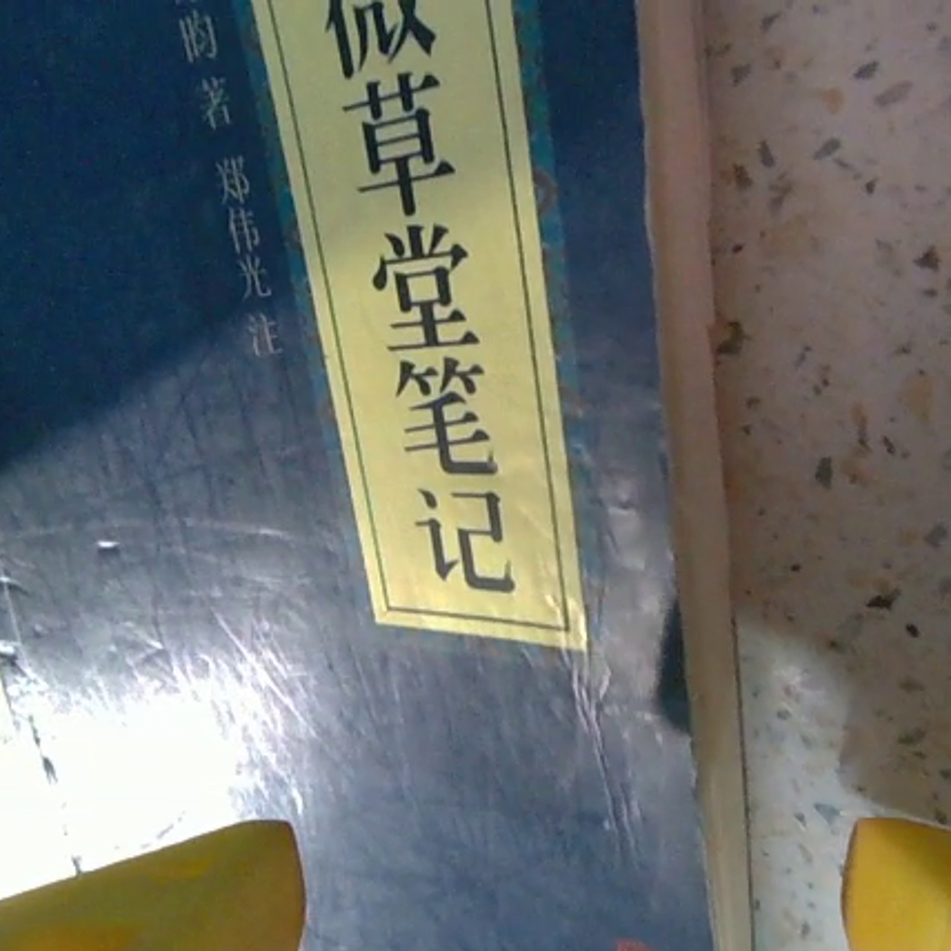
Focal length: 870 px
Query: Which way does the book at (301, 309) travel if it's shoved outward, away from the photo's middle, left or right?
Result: left
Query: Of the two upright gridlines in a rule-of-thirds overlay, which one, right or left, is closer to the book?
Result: left
